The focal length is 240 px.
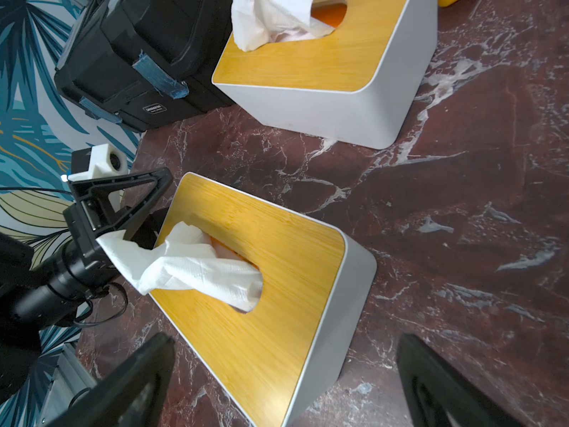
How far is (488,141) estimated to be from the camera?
0.20 meters

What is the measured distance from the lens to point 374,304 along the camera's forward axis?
219 millimetres

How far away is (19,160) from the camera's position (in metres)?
0.48

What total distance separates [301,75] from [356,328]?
0.710 feet

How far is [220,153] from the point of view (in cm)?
40.7

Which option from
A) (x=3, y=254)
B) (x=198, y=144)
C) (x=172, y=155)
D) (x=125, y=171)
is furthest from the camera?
(x=172, y=155)

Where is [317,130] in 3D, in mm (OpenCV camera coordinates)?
(38, -90, 276)

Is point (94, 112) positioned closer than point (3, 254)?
No

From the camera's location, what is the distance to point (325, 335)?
16.0 centimetres

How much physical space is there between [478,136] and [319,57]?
0.15 meters

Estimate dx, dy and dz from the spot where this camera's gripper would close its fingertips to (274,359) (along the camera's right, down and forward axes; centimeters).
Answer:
(-0.6, 4.0, 6.4)

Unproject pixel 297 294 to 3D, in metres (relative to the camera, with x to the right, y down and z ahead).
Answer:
(0.008, 0.050, 0.161)

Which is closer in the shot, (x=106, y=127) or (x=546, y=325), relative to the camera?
(x=546, y=325)

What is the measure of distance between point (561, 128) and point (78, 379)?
780 mm

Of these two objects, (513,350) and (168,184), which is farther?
(168,184)

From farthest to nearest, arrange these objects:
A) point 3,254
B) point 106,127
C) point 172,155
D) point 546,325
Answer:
point 106,127
point 172,155
point 3,254
point 546,325

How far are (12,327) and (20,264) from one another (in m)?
0.06

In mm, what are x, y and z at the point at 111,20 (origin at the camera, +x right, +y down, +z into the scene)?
(-229, -238, 310)

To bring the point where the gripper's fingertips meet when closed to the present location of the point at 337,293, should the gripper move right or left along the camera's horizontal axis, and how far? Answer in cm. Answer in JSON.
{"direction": "right", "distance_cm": 3.5}

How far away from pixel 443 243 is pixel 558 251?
6.5 centimetres

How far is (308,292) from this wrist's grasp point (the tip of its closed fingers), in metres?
0.06

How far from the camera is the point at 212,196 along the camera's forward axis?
234 millimetres

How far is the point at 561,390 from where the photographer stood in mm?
151

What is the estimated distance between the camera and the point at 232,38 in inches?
11.31

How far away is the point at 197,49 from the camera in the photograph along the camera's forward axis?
0.32m

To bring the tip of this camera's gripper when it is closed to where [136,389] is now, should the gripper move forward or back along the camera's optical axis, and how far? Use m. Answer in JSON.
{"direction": "back", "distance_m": 0.019}

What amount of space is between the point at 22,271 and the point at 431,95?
1.366 feet
